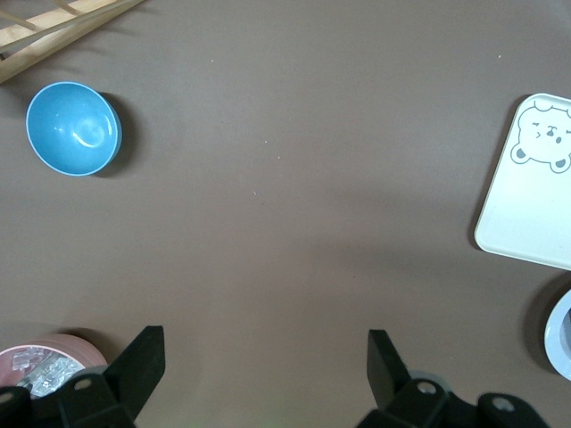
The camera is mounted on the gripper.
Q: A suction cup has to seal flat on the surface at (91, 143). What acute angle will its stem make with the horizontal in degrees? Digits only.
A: 85
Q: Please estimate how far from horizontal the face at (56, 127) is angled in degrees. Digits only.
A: 41
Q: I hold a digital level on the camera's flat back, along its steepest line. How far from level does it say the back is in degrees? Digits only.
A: 11
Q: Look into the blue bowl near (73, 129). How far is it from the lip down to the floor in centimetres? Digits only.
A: 3.8
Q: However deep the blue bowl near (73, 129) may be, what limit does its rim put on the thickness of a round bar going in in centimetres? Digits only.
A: 12.5
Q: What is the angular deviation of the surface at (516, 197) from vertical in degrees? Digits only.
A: 89
